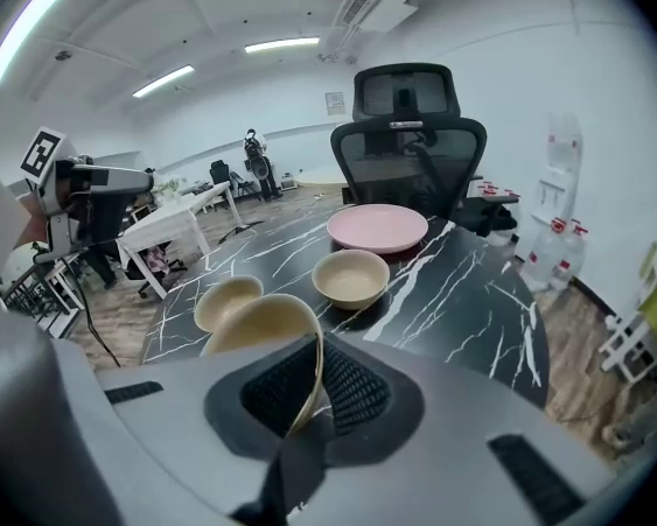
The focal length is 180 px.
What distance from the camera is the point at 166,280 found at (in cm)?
164.6

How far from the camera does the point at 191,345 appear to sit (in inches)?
9.15

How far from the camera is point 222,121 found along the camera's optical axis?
2.935 metres

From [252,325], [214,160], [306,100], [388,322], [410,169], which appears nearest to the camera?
[252,325]

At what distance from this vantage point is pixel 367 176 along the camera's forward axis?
607mm

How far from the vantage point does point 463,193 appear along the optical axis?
52.9cm

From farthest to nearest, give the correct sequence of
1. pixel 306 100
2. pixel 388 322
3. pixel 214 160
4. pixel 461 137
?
pixel 214 160 → pixel 306 100 → pixel 461 137 → pixel 388 322

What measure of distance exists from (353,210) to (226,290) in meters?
0.397

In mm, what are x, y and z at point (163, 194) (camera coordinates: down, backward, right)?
(-648, -1244, -1598)

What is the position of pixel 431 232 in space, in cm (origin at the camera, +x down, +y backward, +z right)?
(-7.5, -41.5, 26.3)

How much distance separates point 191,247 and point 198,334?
2.766 meters

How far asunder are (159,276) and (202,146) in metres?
3.696

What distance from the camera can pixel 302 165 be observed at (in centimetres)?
402.4

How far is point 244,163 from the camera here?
3703 millimetres

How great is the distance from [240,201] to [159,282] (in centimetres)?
330.5

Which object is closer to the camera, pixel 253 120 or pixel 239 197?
pixel 253 120

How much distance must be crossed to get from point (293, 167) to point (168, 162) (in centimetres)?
331.5

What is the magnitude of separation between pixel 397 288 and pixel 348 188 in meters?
0.913

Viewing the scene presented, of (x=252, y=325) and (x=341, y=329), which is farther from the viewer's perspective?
(x=341, y=329)

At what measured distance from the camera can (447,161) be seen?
45.4 centimetres

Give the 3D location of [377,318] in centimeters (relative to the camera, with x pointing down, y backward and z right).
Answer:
(8.1, -24.8, 7.1)

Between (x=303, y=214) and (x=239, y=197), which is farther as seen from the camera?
(x=239, y=197)

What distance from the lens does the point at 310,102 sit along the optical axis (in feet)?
10.261
